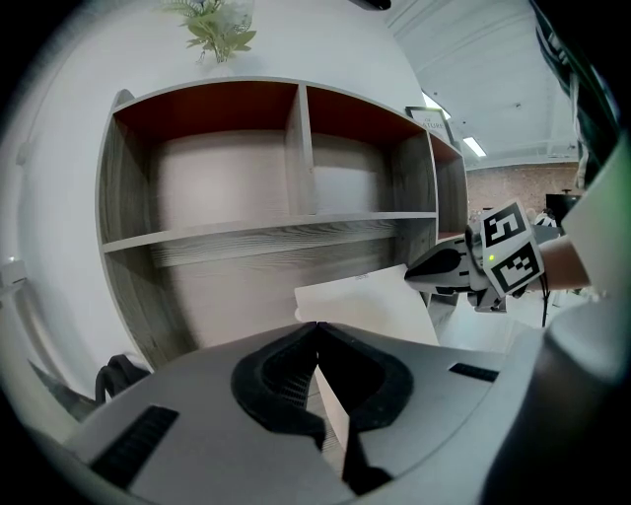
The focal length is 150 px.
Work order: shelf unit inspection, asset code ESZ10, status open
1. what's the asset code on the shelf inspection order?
The asset code is ESZ10.
2. I want to know how far the spot at (229,185) is from the camera. [millimetres]
264 mm
3. depth from camera for the spot at (318,160)
[millimetres]
319 mm
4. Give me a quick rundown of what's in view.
A wood-grain shelf unit with empty compartments stands against a white wall, with some greenery on top. A black-fingered gripper is in the foreground, and another gripper with black-and-white square markers is on the right by a white sheet. Behind it on the right is a bright room with ceiling lights and a brick-coloured wall.
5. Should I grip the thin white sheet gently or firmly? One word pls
Gently
6. What's the camera depth reading for the paper at (367,302) in millimetres?
311 mm
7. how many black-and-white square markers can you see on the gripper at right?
There are two markers visible.
